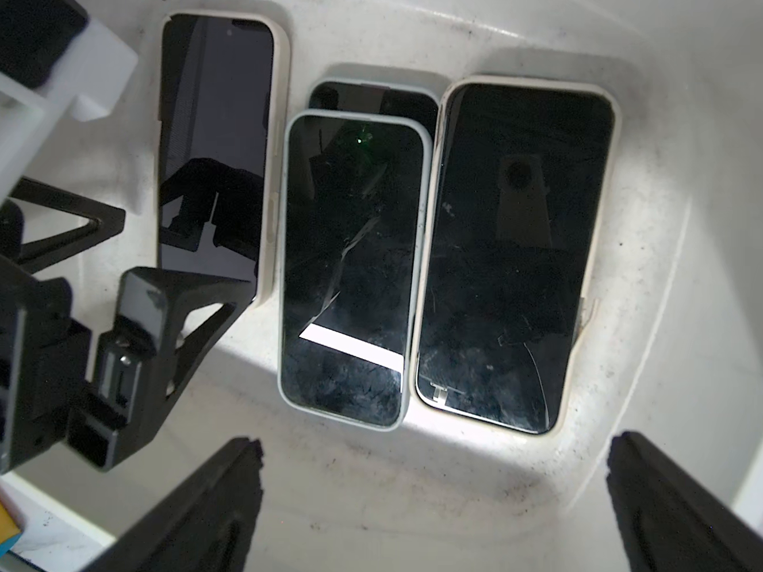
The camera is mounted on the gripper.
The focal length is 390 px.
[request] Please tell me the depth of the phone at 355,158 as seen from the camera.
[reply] 7.6 in
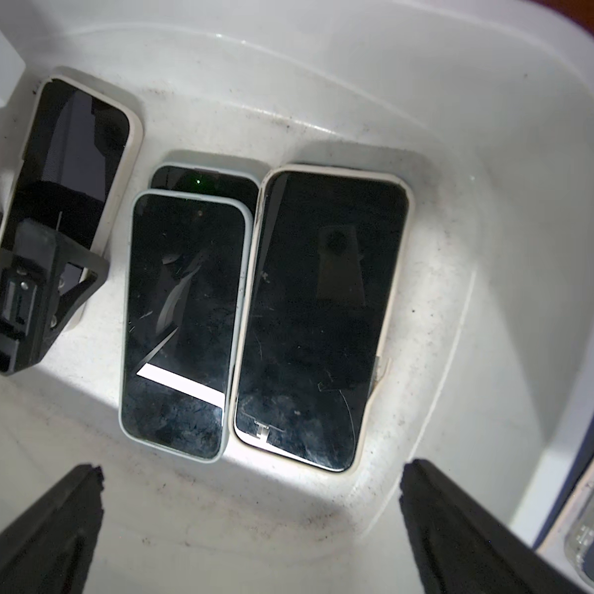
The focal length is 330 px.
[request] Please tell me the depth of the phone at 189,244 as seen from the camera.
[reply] 7.8 in
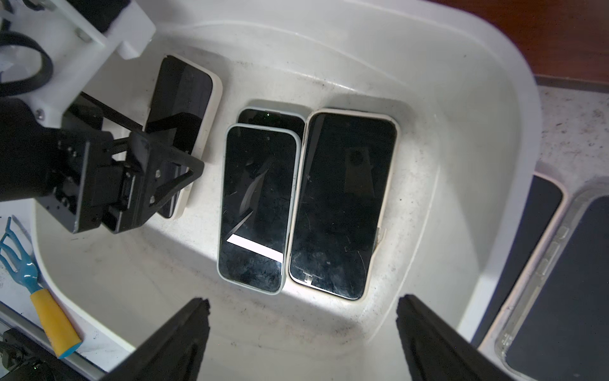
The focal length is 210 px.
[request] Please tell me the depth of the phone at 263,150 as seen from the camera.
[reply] 8.0 in
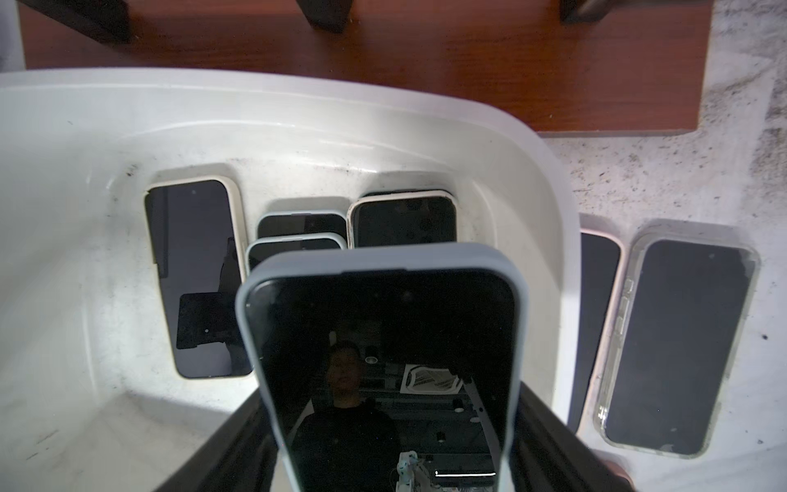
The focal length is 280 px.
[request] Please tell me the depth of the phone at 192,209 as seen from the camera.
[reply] 8.4 in
